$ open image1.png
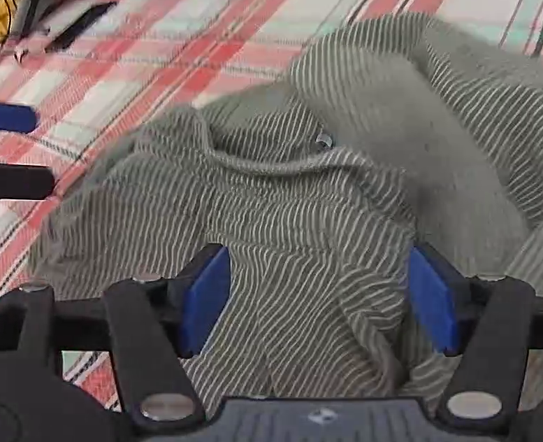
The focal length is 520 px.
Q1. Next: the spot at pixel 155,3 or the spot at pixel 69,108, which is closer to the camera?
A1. spot at pixel 69,108

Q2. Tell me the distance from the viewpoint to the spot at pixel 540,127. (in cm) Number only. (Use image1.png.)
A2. 24.8

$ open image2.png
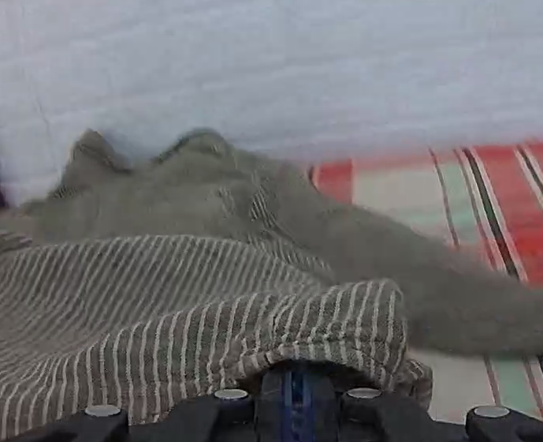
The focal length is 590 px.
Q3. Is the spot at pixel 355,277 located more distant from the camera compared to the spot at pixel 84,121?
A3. No.

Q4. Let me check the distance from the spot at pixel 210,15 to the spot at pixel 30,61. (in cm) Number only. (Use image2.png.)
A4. 22.1

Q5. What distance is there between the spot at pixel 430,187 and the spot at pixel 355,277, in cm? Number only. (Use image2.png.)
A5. 15.1

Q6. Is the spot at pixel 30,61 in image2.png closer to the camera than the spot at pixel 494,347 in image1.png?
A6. No.

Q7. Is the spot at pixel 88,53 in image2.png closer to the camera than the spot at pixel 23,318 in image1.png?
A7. No.

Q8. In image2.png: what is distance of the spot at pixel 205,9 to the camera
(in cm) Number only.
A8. 56.8

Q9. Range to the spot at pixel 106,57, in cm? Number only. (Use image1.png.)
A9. 67.6

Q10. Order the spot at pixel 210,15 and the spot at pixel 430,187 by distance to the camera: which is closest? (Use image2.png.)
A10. spot at pixel 430,187

